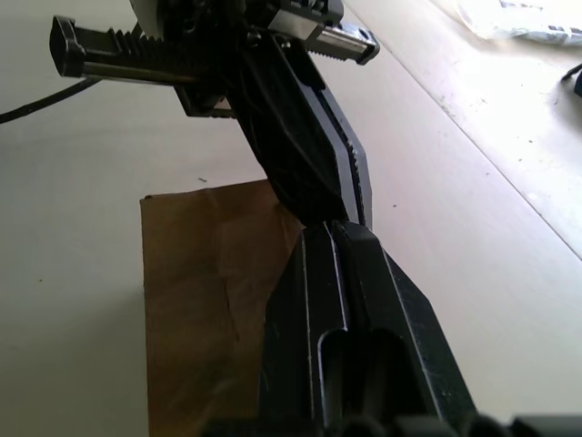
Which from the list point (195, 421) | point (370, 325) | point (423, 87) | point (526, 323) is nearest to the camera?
point (370, 325)

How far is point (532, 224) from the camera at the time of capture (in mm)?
231

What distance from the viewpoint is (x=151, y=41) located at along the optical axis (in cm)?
10.5

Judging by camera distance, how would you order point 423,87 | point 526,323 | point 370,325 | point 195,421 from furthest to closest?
1. point 423,87
2. point 526,323
3. point 195,421
4. point 370,325

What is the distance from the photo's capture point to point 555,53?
39.7cm

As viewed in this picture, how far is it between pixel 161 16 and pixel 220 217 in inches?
2.72

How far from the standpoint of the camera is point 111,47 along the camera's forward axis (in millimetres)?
98

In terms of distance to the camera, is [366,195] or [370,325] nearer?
[370,325]

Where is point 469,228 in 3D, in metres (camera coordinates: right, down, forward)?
(0.109, 0.006, 0.218)

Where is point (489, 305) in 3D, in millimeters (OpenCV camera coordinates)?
(105, 46, 188)

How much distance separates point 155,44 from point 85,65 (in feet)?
0.071

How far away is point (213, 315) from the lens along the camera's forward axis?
10.6 centimetres

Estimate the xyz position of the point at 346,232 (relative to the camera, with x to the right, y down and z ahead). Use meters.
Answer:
(0.012, 0.003, 0.082)

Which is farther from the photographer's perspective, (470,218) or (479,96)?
(479,96)

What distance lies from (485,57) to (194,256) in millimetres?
373

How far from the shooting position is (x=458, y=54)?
34.9cm

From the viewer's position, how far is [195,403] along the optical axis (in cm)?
9.3

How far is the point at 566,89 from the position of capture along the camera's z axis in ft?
1.155

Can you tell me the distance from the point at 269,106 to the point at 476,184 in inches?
7.54

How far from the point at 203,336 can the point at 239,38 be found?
9.2 centimetres

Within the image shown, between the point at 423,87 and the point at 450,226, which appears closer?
the point at 450,226

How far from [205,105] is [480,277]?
0.559 feet

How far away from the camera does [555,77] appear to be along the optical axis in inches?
14.24
